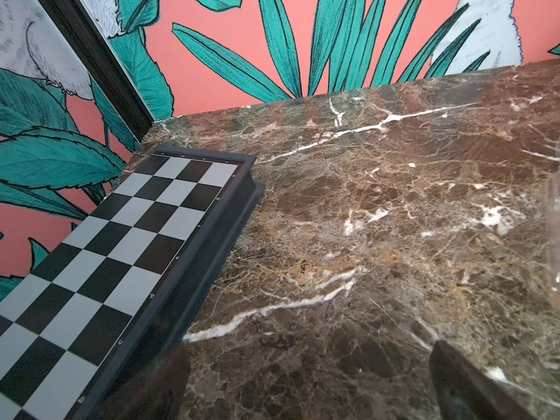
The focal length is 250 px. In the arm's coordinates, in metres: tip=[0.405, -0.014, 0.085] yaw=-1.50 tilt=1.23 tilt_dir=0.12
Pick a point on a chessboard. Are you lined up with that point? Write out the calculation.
Chessboard: at (44, 356)
Going straight down, the gripper lands at: (324, 392)
Offset right in the picture ≈ -0.164 m
Offset up in the picture ≈ 0.016 m
Picture right, in the arm's axes = (cos(yaw), sin(yaw)) = (cos(-1.50), sin(-1.50)) = (0.071, -0.997)
Picture up, in the arm's axes = (-sin(yaw), cos(yaw)) = (0.997, 0.071)
Move = offset right × picture right + offset up × picture up = -0.164 × (0.071, -0.997) + 0.016 × (0.997, 0.071) = (0.004, 0.165) m
New position = tip + move = (0.405, -0.014) + (0.004, 0.165) = (0.409, 0.151) m
Length of the move = √(0.004² + 0.165²) = 0.165 m
Lined up (within 0.02 m)? 0.165 ≥ 0.02, so no
